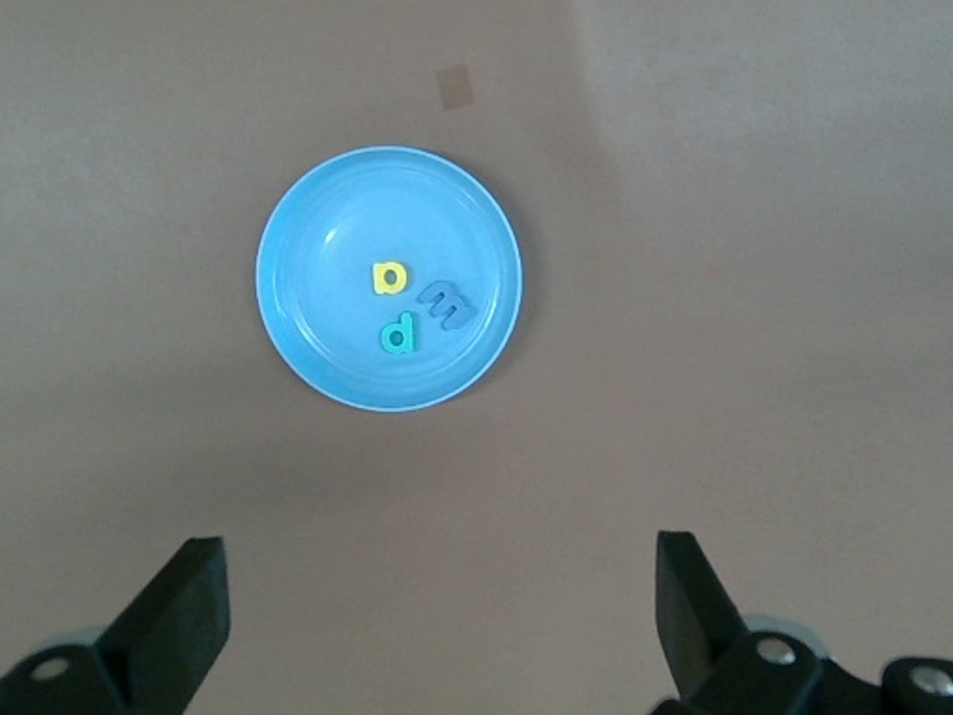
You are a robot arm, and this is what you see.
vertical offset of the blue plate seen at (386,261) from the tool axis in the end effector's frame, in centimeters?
4 cm up
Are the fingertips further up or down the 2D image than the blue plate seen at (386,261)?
Down
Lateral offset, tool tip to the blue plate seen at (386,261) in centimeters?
7 cm left
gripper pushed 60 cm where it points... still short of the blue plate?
No
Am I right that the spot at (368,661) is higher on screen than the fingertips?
No
